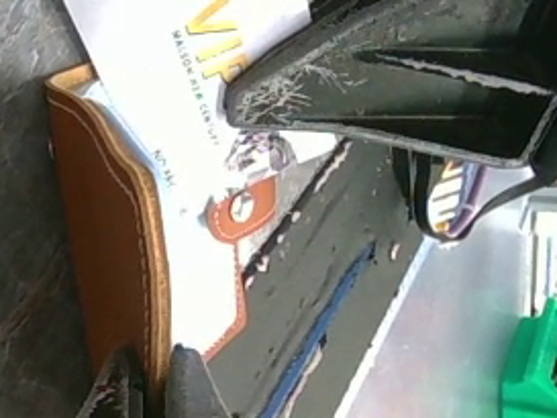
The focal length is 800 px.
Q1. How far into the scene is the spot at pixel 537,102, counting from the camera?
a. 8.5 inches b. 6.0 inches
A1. a

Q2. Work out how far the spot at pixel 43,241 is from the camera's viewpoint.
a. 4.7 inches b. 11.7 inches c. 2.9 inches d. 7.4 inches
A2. d

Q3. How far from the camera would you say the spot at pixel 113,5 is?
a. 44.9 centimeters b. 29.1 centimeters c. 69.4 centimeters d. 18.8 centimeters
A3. d

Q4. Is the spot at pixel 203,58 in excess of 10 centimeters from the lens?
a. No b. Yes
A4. b

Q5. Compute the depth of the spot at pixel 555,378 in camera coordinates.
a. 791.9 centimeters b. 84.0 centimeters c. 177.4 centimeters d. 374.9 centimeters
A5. b

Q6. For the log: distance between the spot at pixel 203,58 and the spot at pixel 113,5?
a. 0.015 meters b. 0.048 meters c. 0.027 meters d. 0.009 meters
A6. c

